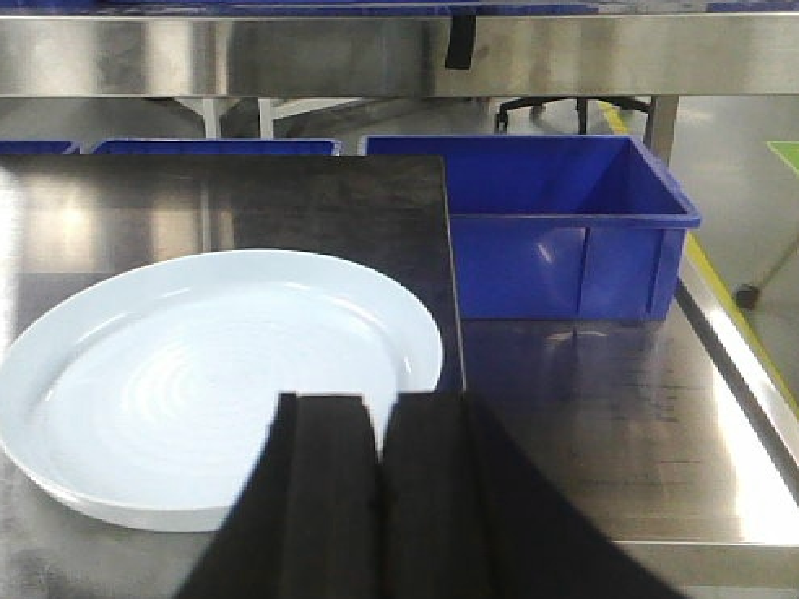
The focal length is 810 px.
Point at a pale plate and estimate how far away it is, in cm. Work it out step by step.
Location: (135, 396)
Edges: (28, 475), (389, 278)
Apparent span = √((389 - 28)² + (475 - 278)²) = 411 px
True span ≈ 17.2 cm
Depth = focal length · true span / apparent span = 810 · 17.2 / 411 = 33.9 cm
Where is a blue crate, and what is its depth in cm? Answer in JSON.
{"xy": [567, 224], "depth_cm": 107.8}
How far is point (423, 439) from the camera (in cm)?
10.2
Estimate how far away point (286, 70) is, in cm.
57.1
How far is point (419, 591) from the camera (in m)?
0.08
